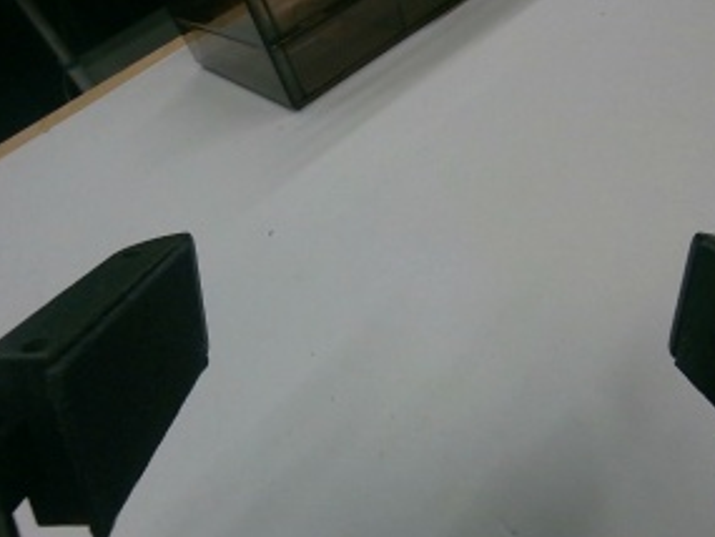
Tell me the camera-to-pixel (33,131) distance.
41.2 cm, roughly.
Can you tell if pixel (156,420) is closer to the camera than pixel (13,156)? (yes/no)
yes
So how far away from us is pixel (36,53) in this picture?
153.4 cm from the camera.
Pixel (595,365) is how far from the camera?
Somewhere near 14.0 cm.
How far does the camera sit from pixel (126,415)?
It's about 7.9 cm away.
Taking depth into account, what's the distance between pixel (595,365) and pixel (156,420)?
They're about 10.8 cm apart.
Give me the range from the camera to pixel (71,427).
It's roughly 6.8 cm from the lens.
